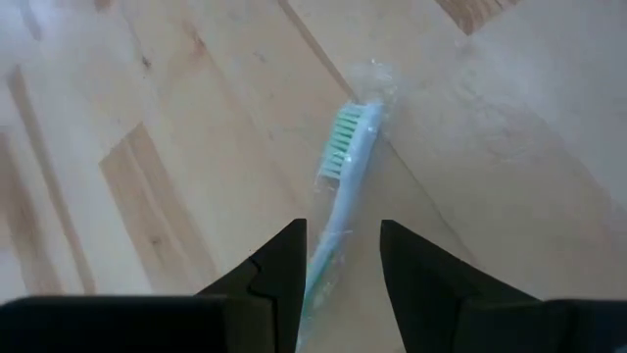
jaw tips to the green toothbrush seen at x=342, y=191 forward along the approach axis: 16 mm
